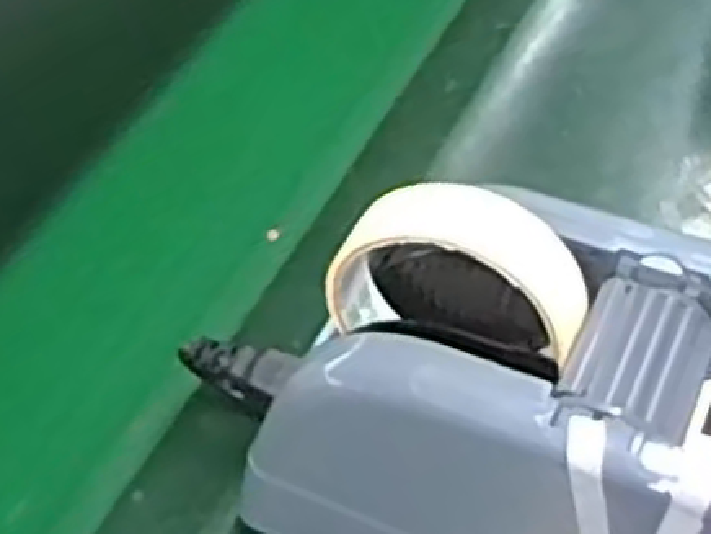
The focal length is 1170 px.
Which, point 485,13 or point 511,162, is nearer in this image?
point 511,162

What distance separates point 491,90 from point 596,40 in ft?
0.271

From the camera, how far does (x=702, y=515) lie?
34.1 cm

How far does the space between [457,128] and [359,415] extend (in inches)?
11.41

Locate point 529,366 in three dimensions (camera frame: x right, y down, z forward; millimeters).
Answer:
(56, 32, 375)

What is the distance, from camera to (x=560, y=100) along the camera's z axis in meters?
0.672

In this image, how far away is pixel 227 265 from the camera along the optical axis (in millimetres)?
578

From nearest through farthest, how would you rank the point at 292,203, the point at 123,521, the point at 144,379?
the point at 123,521
the point at 144,379
the point at 292,203

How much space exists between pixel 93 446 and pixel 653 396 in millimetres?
258

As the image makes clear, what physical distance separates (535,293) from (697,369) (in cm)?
6.3

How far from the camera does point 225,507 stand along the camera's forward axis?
48.5 cm

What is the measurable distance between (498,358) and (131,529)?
191 mm

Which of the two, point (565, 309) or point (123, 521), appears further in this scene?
point (123, 521)

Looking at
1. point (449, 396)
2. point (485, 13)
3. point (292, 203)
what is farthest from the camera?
point (485, 13)

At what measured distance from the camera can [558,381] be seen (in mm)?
373

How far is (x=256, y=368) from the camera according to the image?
0.476 m

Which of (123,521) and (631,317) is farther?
(123,521)

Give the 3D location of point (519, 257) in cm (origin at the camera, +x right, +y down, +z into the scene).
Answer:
(5.2, -0.3, 37.4)

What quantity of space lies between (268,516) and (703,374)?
0.569 feet

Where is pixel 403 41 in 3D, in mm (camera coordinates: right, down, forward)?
(28, -131, 695)

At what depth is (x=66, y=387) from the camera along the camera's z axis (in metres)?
0.521

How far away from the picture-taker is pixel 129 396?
527 millimetres

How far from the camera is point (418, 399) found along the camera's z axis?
38.2 cm
